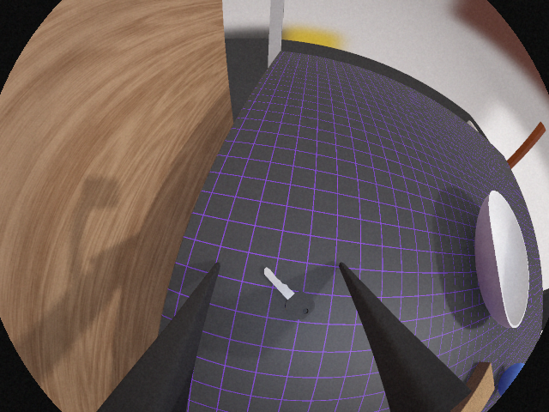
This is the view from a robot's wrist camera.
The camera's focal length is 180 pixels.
What distance separates point (115, 119) from the camera in cm? A rough figure will do.
Answer:
17
I'd like the distance from the camera to the key at (292, 299). Report lengths in cm. A rough figure will do.
Answer:
12
distance from camera to point (186, 127) in cm? A rough figure will do.
Answer:
36
How far away does point (455, 242) sit from the point where this was shot in cm? A rough figure will do.
Answer:
14
Along the viewing direction, how far away is point (101, 239) in cm? A rough figure will do.
Answer:
18
Verify: point (183, 99) has smaller depth from the camera than point (295, 151). Reply YES or NO.
Answer:
NO.
